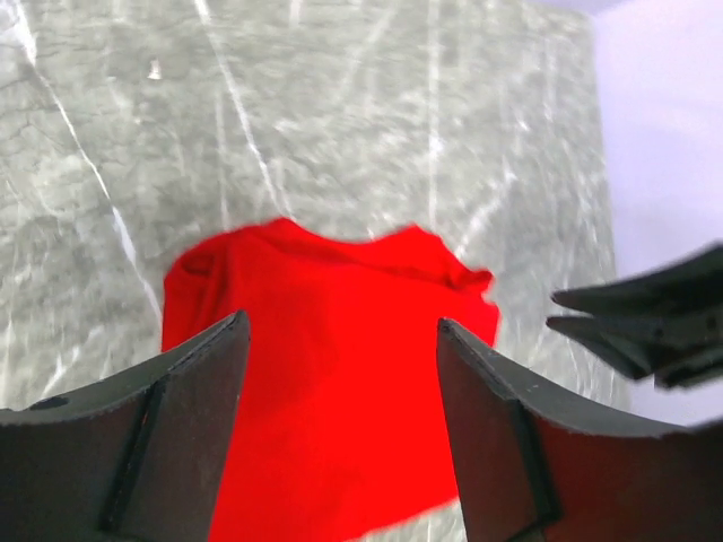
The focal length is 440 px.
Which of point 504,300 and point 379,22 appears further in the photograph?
point 504,300

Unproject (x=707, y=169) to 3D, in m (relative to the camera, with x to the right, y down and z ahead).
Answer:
(0.453, -0.136, 0.570)

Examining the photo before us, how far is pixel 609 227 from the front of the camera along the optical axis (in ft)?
2.114

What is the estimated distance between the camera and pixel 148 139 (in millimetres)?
256

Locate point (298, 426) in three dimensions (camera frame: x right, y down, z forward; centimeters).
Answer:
(-4.3, 10.6, 30.8)

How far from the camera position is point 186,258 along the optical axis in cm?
26.7

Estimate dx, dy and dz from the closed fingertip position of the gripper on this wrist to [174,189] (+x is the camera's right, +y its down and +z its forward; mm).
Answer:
(-106, -69, 116)

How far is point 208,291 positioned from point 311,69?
18.0 cm

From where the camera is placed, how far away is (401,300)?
36.8 cm

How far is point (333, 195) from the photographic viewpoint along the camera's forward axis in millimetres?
339

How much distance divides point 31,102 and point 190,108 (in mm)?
81

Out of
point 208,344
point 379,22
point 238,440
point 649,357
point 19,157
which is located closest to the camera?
point 208,344

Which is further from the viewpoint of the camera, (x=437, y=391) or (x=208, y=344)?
(x=437, y=391)

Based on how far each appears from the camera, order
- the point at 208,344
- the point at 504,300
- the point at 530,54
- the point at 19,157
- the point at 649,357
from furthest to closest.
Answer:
the point at 530,54 > the point at 504,300 > the point at 649,357 > the point at 19,157 > the point at 208,344

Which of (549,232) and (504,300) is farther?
(549,232)

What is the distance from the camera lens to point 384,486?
1.158 ft

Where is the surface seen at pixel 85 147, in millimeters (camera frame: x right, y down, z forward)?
(-149, -68, 237)

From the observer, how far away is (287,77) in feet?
1.026

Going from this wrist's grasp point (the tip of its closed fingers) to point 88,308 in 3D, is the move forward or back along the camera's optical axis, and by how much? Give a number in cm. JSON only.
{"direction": "forward", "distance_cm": 8.9}

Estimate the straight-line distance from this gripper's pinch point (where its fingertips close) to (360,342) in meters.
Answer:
0.198

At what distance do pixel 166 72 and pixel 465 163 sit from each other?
282 mm

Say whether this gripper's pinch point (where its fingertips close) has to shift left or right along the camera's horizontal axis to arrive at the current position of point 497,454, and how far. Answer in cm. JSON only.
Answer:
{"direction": "right", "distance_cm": 3.2}

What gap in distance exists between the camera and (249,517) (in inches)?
11.20

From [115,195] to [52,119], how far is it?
4.7cm

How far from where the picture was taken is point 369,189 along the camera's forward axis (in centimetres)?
36.0

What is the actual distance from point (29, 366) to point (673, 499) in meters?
0.269

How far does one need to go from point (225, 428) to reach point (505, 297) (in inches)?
16.05
